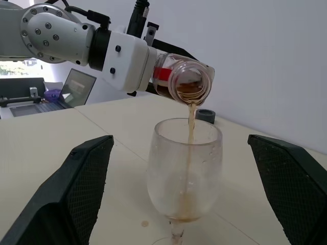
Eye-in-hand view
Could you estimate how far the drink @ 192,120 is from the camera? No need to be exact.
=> 0.19 m
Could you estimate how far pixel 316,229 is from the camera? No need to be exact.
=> 0.06 m
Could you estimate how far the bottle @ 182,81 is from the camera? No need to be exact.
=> 0.18 m
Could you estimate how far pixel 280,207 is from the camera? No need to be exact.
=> 0.08 m
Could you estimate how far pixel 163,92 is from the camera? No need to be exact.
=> 0.19 m
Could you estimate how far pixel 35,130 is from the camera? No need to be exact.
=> 0.53 m
